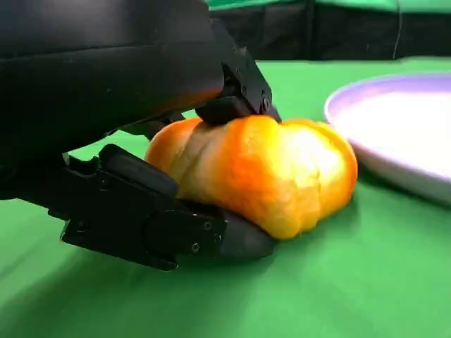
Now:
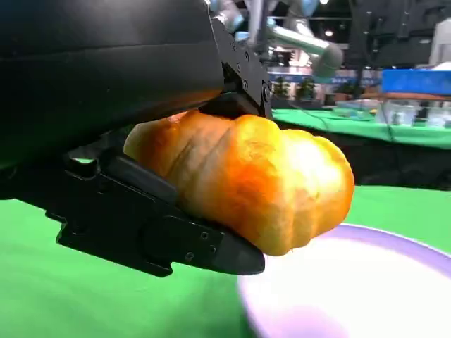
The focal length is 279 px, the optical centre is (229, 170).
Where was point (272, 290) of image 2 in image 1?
[355, 133]
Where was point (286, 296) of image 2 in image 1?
[371, 138]
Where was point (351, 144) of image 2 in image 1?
[426, 24]
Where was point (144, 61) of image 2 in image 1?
on the gripper
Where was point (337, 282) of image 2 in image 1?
[429, 127]
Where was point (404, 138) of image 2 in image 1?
out of view
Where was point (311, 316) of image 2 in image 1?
[403, 152]
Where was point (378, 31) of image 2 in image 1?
out of view
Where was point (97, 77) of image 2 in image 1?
on the gripper
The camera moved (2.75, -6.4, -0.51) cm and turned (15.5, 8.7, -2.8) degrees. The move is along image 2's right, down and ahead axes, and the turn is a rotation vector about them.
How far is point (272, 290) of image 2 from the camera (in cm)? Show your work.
In image 1: (355, 133)
Lens distortion: small
Corrected for the turn = (355, 133) rotated by (-15.5, -8.7, 2.8) degrees = (307, 214)
Shift in y = 214 - 290 = -76 px
Pixels from centre = 214 - 170 = 44 px
Depth = (focal length · move down - pixels from centre · move ahead) / shift = (279 · (-6.4) - 44 · (-0.51)) / (-76) = (-1785.6 - (-22.44)) / (-76) = -1763.16 / (-76) = 23.2 cm
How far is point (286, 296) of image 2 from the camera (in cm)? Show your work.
In image 1: (371, 138)
Lens distortion: small
Corrected for the turn = (371, 138) rotated by (-15.5, -8.7, 2.8) degrees = (321, 219)
Shift in y = 219 - 296 = -77 px
Pixels from centre = 219 - 170 = 49 px
Depth = (focal length · move down - pixels from centre · move ahead) / shift = (279 · (-6.4) - 49 · (-0.51)) / (-77) = (-1785.6 - (-24.99)) / (-77) = -1760.61 / (-77) = 22.9 cm
